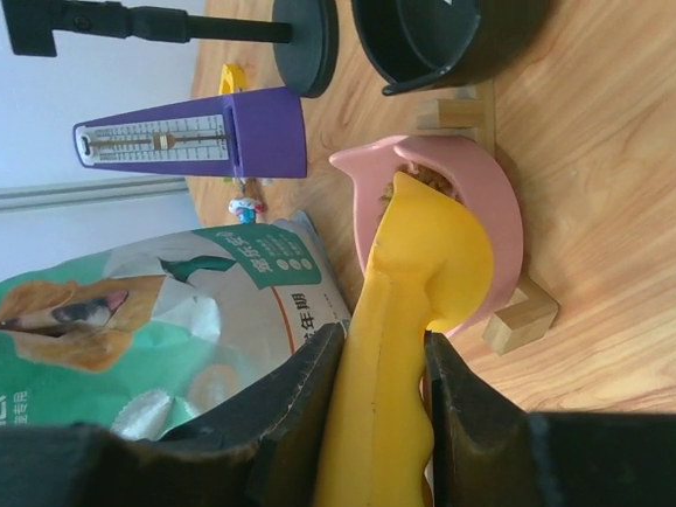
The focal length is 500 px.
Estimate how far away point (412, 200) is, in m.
0.20
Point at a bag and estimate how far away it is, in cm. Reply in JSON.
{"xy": [118, 339], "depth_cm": 31.8}
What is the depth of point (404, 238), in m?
0.18
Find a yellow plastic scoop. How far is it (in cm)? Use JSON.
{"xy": [427, 275], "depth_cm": 17.4}
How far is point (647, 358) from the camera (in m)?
0.25
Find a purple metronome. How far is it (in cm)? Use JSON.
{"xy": [231, 134], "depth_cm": 49.2}
